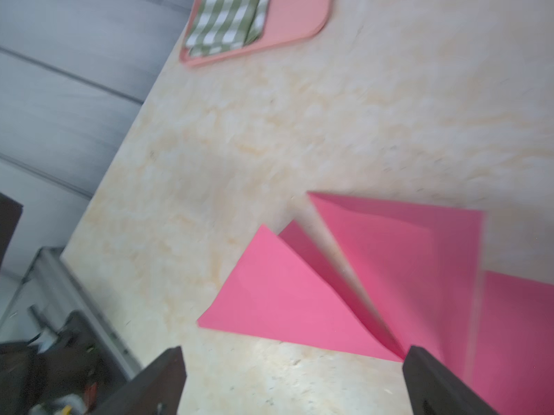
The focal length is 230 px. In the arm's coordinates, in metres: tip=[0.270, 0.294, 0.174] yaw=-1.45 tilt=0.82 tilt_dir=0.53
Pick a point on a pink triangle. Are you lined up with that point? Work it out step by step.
Pink triangle: at (276, 301)
Spot straight below the gripper: (359, 314)
Offset right in the image ~ -0.096 m
Offset up in the image ~ 0.010 m
Image right, in the arm's axes = (cos(yaw), sin(yaw)) = (cos(-1.45), sin(-1.45)) = (0.121, -0.993)
Image up, in the arm's axes = (-sin(yaw), cos(yaw)) = (0.993, 0.121)
Move = offset right * image right + offset up * image up = -0.096 * (0.121, -0.993) + 0.010 * (0.993, 0.121) = (-0.002, 0.097) m
New position = tip + move = (0.270, 0.294) + (-0.002, 0.097) = (0.268, 0.391) m
Length of the move = sqrt((-0.002)**2 + 0.097**2) = 0.097 m
Lined up (within 0.02 m)? 0.097 >= 0.02, so no
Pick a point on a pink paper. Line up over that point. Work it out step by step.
Pink paper: at (410, 247)
Spot straight below the gripper: (359, 314)
Offset right in the image ~ 0.054 m
Offset up in the image ~ 0.062 m
Image right, in the arm's axes = (cos(yaw), sin(yaw)) = (cos(-1.45), sin(-1.45)) = (0.121, -0.993)
Image up, in the arm's axes = (-sin(yaw), cos(yaw)) = (0.993, 0.121)
Move = offset right * image right + offset up * image up = 0.054 * (0.121, -0.993) + 0.062 * (0.993, 0.121) = (0.068, -0.046) m
New position = tip + move = (0.270, 0.294) + (0.068, -0.046) = (0.338, 0.248) m
Length of the move = sqrt(0.068**2 + (-0.046)**2) = 0.082 m
Lined up to begin with (within 0.02 m)? 0.082 >= 0.02, so no
